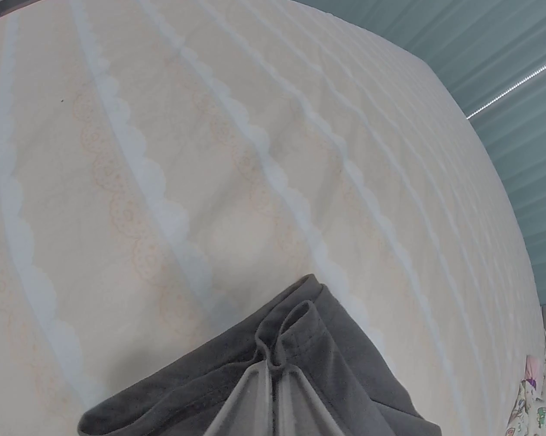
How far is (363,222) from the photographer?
0.17m

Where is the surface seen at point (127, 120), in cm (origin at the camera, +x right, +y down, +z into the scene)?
(-9.1, -6.4, 12.4)

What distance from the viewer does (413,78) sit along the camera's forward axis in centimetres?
50.5

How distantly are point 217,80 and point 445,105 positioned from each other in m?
0.79

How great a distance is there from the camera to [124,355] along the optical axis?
0.260ft

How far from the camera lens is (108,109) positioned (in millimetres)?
121

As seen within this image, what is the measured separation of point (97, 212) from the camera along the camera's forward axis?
0.324ft

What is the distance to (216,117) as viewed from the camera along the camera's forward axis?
0.15 meters

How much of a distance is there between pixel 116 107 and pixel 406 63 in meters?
0.79

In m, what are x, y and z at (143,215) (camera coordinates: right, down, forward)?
(-0.068, -0.003, 0.109)

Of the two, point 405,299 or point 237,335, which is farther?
point 405,299

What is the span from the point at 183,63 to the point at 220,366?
0.22 m

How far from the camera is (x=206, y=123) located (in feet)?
0.49

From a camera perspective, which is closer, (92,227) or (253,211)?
(92,227)

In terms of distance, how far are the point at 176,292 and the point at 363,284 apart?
0.410 ft

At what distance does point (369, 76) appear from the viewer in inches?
12.78

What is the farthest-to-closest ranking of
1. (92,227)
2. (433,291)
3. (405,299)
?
(433,291), (405,299), (92,227)

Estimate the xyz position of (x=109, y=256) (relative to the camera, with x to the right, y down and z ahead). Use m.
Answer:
(-0.080, 0.017, 0.094)

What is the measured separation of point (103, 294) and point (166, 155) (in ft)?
0.28

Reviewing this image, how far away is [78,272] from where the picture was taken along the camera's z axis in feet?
0.28

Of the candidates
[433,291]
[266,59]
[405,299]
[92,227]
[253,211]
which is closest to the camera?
[92,227]

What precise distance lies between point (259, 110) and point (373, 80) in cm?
26.7

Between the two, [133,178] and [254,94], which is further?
[254,94]
